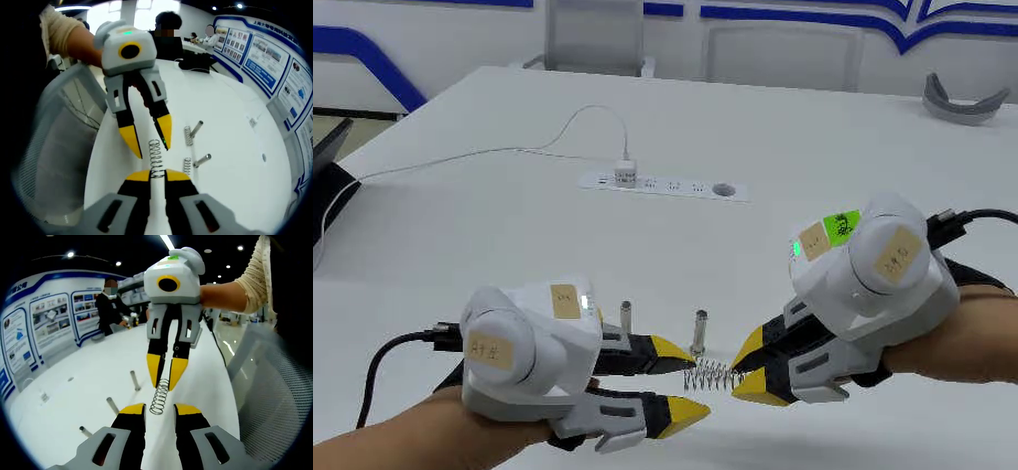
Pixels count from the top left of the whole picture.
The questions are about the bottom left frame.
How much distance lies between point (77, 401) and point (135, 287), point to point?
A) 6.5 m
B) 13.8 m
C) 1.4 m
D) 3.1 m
D) 3.1 m

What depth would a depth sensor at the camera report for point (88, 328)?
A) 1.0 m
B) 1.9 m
B) 1.9 m

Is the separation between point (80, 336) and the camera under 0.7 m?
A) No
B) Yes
A) No

